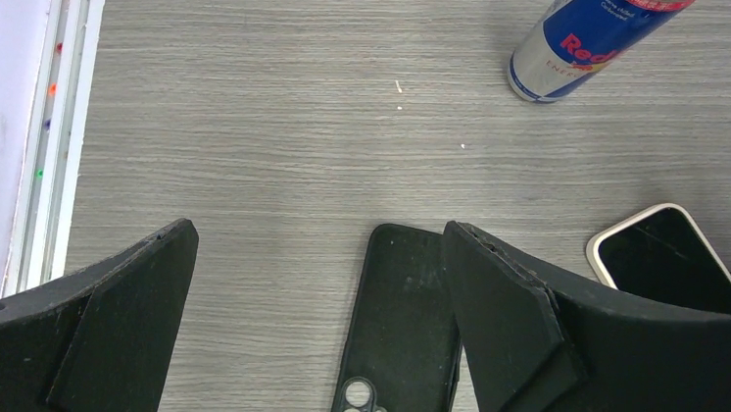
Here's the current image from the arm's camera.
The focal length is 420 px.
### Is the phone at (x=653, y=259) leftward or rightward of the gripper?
right

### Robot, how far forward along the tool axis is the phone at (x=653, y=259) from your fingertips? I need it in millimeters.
60 mm

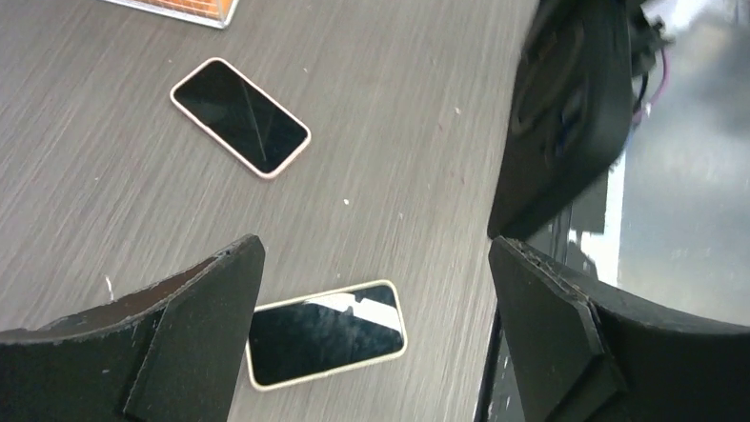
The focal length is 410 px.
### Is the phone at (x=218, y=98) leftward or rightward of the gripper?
left

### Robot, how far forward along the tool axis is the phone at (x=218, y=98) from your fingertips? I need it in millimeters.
294 mm

